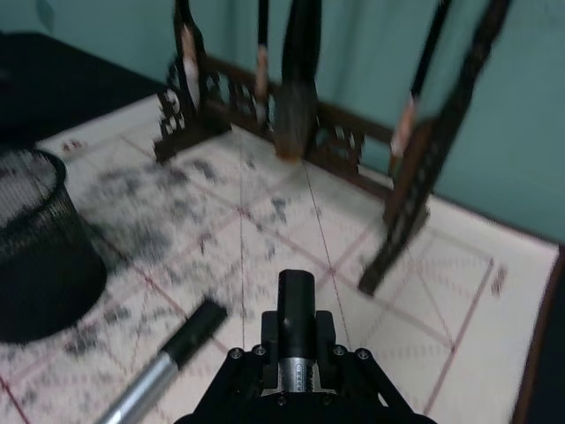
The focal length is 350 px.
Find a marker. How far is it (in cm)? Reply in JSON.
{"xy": [169, 367], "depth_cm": 20.3}
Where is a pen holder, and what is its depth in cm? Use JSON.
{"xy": [35, 256], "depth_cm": 18.9}
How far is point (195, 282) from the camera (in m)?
0.261
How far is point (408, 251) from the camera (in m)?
0.292
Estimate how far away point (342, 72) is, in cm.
35.4
